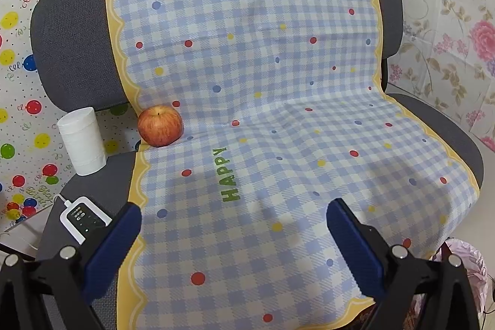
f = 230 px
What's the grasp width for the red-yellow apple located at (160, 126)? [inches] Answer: 3.2 in.
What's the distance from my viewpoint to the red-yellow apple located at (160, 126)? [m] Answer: 0.382 m.
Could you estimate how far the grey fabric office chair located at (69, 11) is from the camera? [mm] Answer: 282 mm.
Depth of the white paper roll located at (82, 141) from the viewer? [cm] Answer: 33.0 cm.
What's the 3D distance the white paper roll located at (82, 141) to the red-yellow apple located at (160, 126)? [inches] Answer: 5.6 in.
